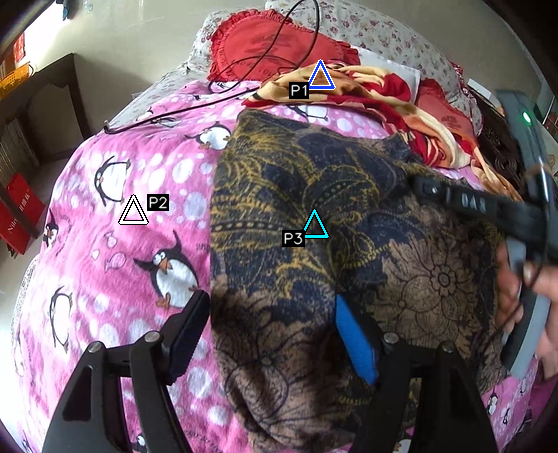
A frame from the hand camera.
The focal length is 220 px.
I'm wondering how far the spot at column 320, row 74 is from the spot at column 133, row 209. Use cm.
29
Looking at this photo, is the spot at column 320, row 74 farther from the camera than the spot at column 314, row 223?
Yes.
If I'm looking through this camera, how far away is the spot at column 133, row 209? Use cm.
16
